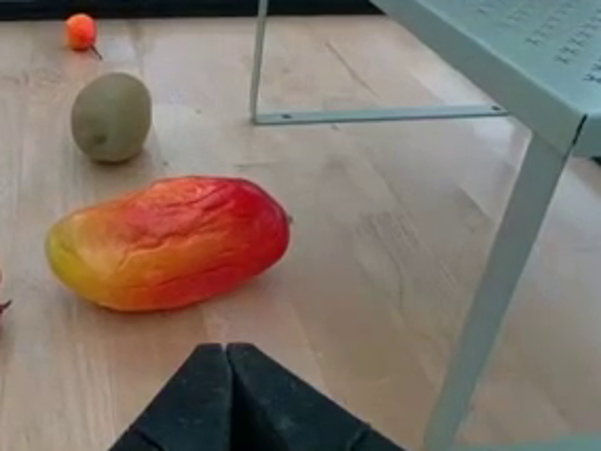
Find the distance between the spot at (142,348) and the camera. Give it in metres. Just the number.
0.31
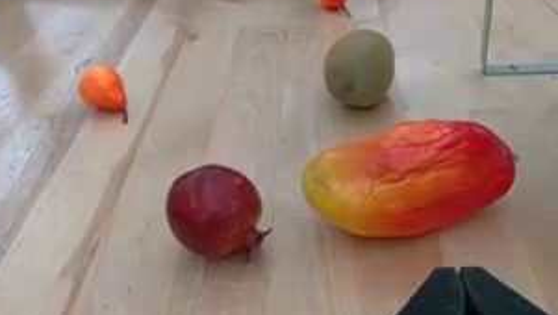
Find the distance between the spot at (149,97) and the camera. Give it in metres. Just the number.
0.51
